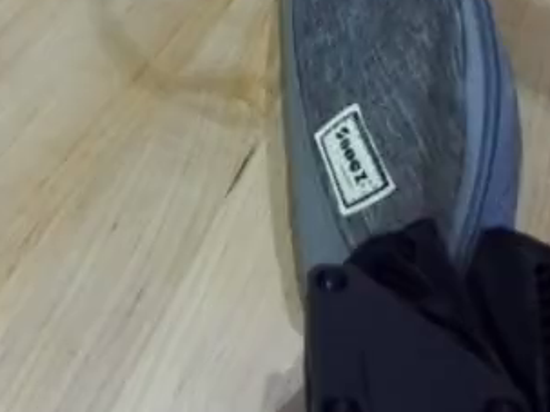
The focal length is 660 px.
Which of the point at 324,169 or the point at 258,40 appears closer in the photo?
the point at 324,169

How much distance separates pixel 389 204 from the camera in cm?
21.2

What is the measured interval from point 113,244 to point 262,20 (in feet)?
0.48

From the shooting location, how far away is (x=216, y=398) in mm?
221

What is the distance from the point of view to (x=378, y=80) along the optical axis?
22.4 centimetres

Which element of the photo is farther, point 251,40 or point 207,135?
point 251,40

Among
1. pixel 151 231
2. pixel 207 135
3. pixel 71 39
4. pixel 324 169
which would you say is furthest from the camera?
pixel 71 39

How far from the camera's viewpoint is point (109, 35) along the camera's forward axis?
1.048 ft

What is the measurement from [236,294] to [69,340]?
0.06m

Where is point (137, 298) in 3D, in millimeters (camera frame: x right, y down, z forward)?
(-49, 33, 240)

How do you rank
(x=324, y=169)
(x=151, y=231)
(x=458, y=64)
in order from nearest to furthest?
1. (x=458, y=64)
2. (x=324, y=169)
3. (x=151, y=231)

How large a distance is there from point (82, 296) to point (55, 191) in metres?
0.05

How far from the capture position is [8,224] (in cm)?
25.3

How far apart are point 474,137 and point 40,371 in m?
0.16

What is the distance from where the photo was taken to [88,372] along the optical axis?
0.731 ft

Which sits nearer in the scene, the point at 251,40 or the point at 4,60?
the point at 4,60

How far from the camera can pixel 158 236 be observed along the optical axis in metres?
0.26

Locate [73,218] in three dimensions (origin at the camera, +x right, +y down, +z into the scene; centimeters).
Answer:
(-7.8, 0.5, 25.7)

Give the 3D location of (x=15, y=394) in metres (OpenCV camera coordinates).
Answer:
(-0.083, 0.061, 0.217)

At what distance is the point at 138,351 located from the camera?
22.8cm

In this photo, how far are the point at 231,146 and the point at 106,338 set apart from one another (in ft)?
0.32

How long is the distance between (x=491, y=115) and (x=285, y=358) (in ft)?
0.35

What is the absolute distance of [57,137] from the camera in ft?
0.92
